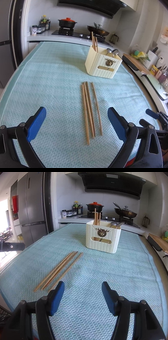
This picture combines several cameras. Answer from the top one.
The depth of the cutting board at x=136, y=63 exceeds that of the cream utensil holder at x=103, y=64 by 287 mm.
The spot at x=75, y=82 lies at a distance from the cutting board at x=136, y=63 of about 677 mm.
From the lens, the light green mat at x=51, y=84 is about 300 mm away.
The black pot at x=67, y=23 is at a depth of 738 mm.
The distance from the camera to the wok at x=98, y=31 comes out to 823 mm.
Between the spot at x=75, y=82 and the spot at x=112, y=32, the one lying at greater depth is the spot at x=112, y=32.
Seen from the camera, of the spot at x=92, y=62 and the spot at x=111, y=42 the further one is the spot at x=111, y=42.
